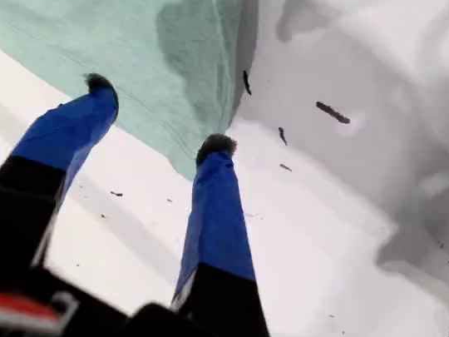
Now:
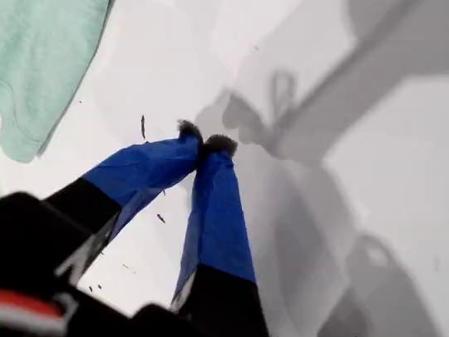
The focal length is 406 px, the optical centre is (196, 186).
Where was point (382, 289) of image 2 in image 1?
out of view
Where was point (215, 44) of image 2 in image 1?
out of view
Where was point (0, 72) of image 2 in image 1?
[71, 49]
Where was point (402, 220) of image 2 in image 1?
out of view
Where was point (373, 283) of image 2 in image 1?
out of view
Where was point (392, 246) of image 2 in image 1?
out of view
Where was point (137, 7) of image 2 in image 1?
out of view
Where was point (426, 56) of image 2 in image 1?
out of view
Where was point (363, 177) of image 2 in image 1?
out of view
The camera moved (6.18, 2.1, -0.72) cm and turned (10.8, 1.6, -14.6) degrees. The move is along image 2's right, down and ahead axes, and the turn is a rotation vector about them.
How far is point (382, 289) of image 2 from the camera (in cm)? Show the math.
In image 1: out of view, so can't triangulate
Depth ≈ 15.9 cm
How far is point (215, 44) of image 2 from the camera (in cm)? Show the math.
In image 1: out of view, so can't triangulate
Depth ≈ 16.6 cm
